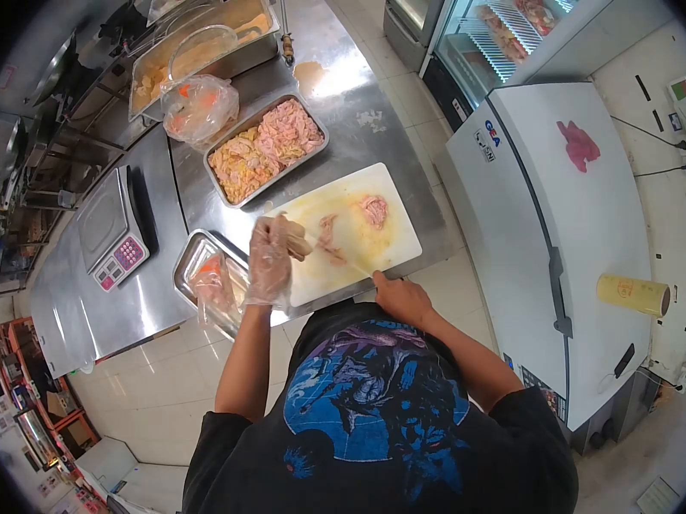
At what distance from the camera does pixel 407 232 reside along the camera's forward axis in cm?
61.4

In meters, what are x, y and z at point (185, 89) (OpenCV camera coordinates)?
(-0.435, -0.459, 0.514)

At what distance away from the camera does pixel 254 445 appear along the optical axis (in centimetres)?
22.2

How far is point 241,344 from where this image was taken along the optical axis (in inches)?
15.58

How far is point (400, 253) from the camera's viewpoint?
0.62 metres

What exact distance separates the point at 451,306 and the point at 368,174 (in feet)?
3.82

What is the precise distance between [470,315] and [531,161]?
3.631ft

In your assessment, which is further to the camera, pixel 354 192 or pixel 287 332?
pixel 287 332

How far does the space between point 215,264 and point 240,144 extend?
316 mm

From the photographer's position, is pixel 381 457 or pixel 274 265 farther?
pixel 274 265

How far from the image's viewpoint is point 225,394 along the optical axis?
37.4cm

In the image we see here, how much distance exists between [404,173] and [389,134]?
4.51 inches

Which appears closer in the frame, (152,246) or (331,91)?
(152,246)

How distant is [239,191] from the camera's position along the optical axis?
2.026 ft

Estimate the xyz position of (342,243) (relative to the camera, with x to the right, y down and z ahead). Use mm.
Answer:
(0, -33, 627)

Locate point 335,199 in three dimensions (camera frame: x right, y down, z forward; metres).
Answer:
(-0.019, -0.138, 0.624)

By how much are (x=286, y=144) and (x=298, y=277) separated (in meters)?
0.34

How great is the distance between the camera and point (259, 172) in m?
0.61

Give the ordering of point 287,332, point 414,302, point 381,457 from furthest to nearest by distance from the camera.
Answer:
point 287,332
point 414,302
point 381,457

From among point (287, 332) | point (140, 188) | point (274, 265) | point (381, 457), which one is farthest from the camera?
point (287, 332)

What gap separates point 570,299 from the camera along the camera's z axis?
618 mm

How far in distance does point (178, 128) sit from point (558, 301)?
1.26 m

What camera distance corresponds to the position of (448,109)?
1266 millimetres
